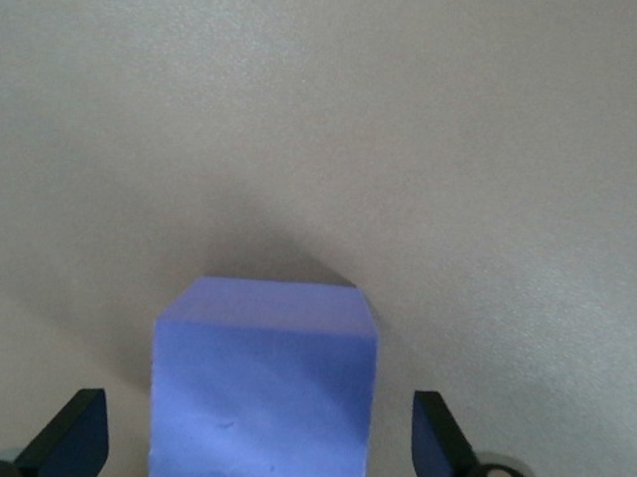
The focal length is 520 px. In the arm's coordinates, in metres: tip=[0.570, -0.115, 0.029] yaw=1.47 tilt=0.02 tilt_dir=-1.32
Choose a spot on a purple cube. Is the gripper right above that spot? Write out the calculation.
Purple cube: at (262, 426)
Going straight down, the gripper lands at: (259, 420)
Offset right in the picture ≈ 0.003 m
Offset up in the picture ≈ 0.010 m
Picture right, in the arm's axes = (cos(yaw), sin(yaw)) = (cos(1.47), sin(1.47)) = (0.101, 0.995)
Picture up, in the arm's axes = (-sin(yaw), cos(yaw)) = (-0.995, 0.101)
Move = offset right * picture right + offset up * picture up = 0.003 * (0.101, 0.995) + 0.010 * (-0.995, 0.101) = (-0.010, 0.004) m
New position = tip + move = (0.570, -0.115) + (-0.010, 0.004) = (0.560, -0.111) m
Length of the move = sqrt((-0.010)^2 + 0.004^2) = 0.011 m
Lined up (within 0.02 m)? 0.011 < 0.02, so yes
